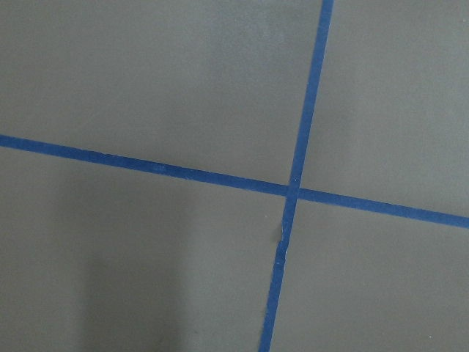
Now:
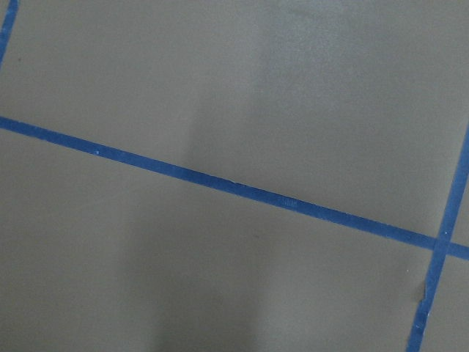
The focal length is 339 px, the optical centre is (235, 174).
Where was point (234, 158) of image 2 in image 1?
[103, 131]
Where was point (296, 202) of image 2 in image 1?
[164, 166]
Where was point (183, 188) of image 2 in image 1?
[56, 164]
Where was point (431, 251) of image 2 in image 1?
[284, 197]
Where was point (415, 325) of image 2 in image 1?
[276, 263]
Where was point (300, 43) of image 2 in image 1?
[154, 19]
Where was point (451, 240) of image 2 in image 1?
[300, 186]
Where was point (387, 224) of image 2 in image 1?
[245, 178]
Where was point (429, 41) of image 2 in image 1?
[268, 11]
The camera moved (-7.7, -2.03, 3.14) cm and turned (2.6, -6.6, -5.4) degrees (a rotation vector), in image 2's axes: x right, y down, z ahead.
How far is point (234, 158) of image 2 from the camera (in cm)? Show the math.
In image 1: (103, 131)
Lens distortion: small
Corrected for the turn = (103, 131) rotated by (-2.6, 6.6, 5.4) degrees = (150, 138)
Shift in x = 150 - 234 = -84 px
Pixels from centre = 150 - 235 = -85 px
Depth = (focal length · move right - pixels from centre · move ahead) / shift = (339 · (-7.7) - (-85) · 3.14) / (-84) = (-2610.3 - (-266.9)) / (-84) = -2343.4 / (-84) = 27.9 cm
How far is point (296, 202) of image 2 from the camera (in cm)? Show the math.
In image 1: (164, 166)
Lens distortion: small
Corrected for the turn = (164, 166) rotated by (-2.6, 6.6, 5.4) degrees = (204, 177)
Shift in x = 204 - 296 = -92 px
Pixels from centre = 204 - 235 = -31 px
Depth = (focal length · move right - pixels from centre · move ahead) / shift = (339 · (-7.7) - (-31) · 3.14) / (-92) = (-2610.3 - (-97.34)) / (-92) = -2512.96 / (-92) = 27.3 cm
